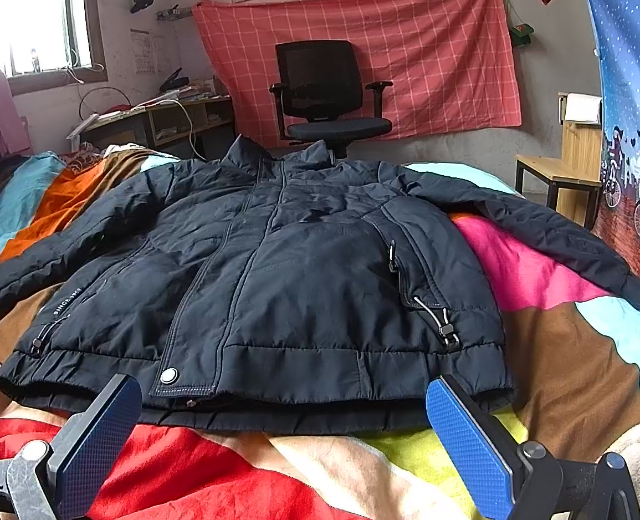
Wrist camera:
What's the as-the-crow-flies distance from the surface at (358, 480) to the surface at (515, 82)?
Approximately 2278 millimetres.
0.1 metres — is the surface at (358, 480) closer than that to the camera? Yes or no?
No
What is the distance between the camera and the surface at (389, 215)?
Maybe 420 millimetres.
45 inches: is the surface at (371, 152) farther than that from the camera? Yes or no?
Yes
